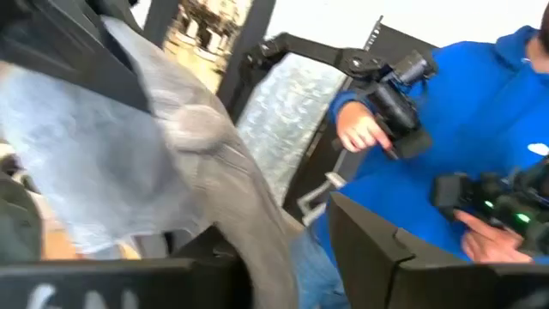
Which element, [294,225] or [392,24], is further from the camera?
[294,225]

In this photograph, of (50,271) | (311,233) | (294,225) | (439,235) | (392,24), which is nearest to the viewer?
(50,271)

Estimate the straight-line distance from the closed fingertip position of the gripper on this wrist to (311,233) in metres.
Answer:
0.787

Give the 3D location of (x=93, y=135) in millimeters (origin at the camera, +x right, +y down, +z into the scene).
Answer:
(-94, -11, 142)

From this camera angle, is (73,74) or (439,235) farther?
(439,235)

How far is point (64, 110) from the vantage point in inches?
5.48

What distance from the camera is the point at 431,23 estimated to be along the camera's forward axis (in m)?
1.910

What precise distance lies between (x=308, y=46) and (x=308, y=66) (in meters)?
1.877

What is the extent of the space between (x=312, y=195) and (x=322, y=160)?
553mm

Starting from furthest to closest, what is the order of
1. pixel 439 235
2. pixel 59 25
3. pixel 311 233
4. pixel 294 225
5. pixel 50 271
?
pixel 294 225 → pixel 311 233 → pixel 439 235 → pixel 59 25 → pixel 50 271

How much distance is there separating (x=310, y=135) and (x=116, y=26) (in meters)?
2.318

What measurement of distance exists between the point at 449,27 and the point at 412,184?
1756mm

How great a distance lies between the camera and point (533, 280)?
0.118 feet

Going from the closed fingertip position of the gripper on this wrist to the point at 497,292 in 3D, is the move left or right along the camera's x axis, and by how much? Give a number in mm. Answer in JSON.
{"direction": "right", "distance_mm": 20}

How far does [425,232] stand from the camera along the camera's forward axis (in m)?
0.631

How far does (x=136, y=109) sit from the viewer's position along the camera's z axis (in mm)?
145

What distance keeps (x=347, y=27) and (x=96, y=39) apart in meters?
2.321

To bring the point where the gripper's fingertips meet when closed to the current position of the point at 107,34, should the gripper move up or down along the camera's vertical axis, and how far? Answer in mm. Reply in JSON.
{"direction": "up", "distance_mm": 75}

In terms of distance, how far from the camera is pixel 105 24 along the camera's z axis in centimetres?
12.9

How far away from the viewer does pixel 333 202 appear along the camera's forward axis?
100 mm

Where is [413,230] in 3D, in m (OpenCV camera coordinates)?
(0.322, 0.172, 0.647)

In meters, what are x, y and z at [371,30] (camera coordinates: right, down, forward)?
(0.716, -0.950, 2.074)

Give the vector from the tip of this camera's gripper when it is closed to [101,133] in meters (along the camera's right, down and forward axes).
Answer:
(-0.101, -0.031, 0.033)

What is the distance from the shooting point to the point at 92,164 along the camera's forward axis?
14.3 cm

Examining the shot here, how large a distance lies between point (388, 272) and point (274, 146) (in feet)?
8.393

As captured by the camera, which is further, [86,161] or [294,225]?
[294,225]

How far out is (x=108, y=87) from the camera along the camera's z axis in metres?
0.131
